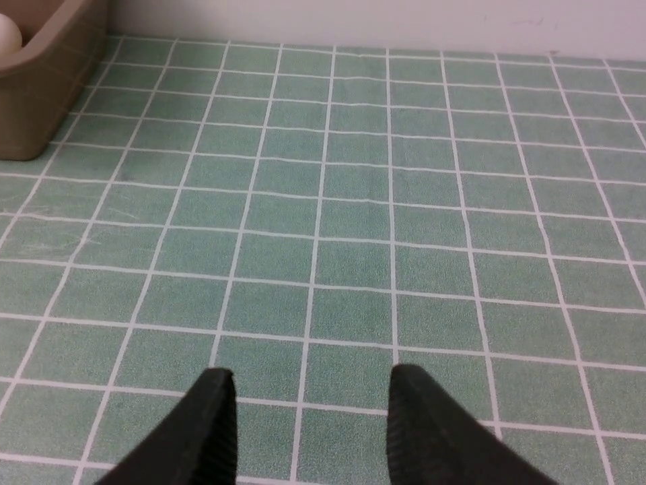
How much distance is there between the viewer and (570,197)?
1.394ft

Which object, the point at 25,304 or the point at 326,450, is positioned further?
the point at 25,304

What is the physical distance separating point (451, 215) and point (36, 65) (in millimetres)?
272

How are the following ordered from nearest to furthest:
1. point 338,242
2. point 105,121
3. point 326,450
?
point 326,450 < point 338,242 < point 105,121

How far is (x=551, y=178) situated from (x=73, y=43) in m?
0.354

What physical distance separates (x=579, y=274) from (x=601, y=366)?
66mm

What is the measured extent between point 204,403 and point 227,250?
0.917 feet

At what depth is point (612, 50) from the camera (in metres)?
0.563

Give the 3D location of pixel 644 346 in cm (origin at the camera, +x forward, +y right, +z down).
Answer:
(33.7, 17.2, 5.6)

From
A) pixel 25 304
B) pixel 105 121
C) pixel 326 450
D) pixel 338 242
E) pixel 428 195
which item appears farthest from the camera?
pixel 105 121

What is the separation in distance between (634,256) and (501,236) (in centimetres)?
7.9

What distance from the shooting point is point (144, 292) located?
0.346m

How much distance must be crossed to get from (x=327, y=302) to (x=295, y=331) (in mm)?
27

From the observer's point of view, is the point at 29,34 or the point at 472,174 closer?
the point at 472,174

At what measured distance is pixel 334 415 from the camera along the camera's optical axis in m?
0.297

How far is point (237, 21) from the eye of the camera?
556mm

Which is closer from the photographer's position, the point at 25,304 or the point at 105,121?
the point at 25,304

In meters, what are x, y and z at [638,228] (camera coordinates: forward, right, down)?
(0.405, 0.203, -0.009)

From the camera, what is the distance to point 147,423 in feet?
0.945

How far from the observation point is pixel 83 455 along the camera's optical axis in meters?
0.275

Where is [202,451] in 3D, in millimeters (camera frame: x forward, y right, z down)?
(85, -17, 29)

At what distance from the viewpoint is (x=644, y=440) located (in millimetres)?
297

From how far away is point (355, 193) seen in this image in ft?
1.368
